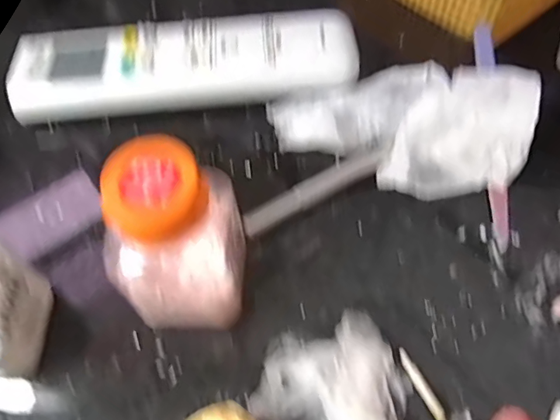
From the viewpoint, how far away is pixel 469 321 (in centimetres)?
18.5

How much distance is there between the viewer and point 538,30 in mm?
360

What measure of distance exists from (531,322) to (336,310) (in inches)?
2.99

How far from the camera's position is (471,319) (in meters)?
0.185

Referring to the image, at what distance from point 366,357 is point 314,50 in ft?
0.507

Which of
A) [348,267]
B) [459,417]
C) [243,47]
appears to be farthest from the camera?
[243,47]

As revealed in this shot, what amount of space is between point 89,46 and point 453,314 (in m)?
0.229

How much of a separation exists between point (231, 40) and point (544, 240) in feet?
0.587

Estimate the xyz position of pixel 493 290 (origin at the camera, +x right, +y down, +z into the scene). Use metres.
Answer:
(0.087, 0.033, 0.191)

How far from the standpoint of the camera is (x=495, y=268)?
196 millimetres

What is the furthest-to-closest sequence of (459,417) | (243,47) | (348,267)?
(243,47) → (348,267) → (459,417)

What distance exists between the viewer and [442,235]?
0.675 feet

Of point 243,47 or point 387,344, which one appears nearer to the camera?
point 387,344

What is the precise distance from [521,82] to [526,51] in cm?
18.7

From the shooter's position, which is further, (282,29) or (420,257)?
(282,29)

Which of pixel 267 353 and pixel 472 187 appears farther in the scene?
pixel 472 187

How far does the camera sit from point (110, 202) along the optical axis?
0.135 m

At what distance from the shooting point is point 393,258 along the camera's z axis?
0.200m

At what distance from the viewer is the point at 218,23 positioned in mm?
250

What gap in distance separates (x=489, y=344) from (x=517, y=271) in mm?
35

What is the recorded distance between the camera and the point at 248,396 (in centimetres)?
17.2

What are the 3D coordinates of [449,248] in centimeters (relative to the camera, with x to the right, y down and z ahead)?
(7.3, 1.7, 20.2)

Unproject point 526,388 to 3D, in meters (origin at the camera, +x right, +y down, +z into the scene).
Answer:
(0.090, 0.065, 0.171)
